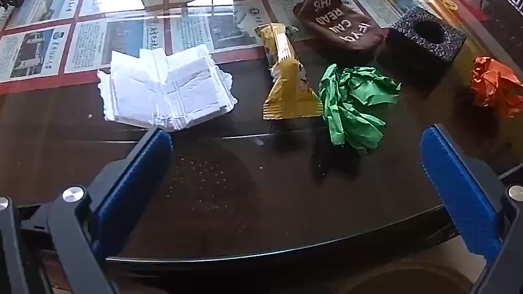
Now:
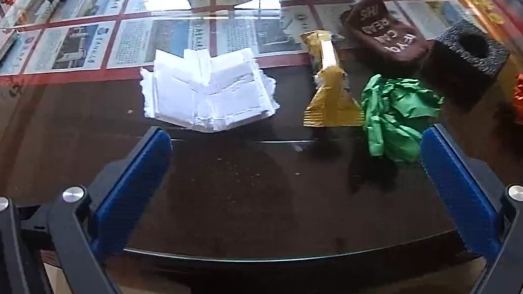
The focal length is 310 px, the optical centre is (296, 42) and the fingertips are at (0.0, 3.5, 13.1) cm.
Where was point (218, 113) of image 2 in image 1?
[177, 112]
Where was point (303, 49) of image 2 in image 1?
[258, 43]
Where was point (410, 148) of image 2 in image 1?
[371, 135]
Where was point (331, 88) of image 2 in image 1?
[287, 79]
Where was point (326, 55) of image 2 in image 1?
[281, 47]
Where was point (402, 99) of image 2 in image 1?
[360, 87]
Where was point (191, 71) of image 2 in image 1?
[148, 71]
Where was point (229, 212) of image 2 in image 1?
[193, 211]
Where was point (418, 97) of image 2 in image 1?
[376, 84]
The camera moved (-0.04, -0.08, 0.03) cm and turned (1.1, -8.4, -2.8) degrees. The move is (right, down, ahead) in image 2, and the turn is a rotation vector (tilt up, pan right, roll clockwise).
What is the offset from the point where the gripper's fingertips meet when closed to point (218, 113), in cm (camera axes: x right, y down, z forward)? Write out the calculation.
Match in image 1: (177, 112)
Lens distortion: small
Corrected for the turn = (177, 112) rotated by (-1.1, 8.4, 2.8) degrees = (223, 110)
Disparity in x = 223 - 218 = 5 px, too small to triangulate
Estimated depth ~ 20.3 cm
Right of the camera ~ -5.4 cm
Down from the camera ~ 4.9 cm
From the fingertips = (right, down, depth) - fingertips = (-5.4, 4.9, 20.3) - (0.0, 3.5, 13.1) = (-5.4, 1.4, 7.2) cm
Between the fingers? no
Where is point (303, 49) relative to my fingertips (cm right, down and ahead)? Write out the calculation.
Match in image 1: (258, 43)
Lens distortion: small
Corrected for the turn = (258, 43) rotated by (-1.1, 8.4, 2.8) degrees = (303, 48)
Disparity in y = 48 - 49 = -1 px, too small to triangulate
Estimated depth ~ 28.2 cm
Right of the camera = (x - centre x) * depth / focal length = (303 - 296) * 28.2 / 310 = 0.6 cm
Down from the camera = (y - centre y) * depth / focal length = (49 - 42) * 28.2 / 310 = 0.6 cm
From the fingertips = (right, down, depth) - fingertips = (0.6, 0.6, 28.2) - (0.0, 3.5, 13.1) = (0.6, -2.9, 15.1) cm
Between the fingers? no
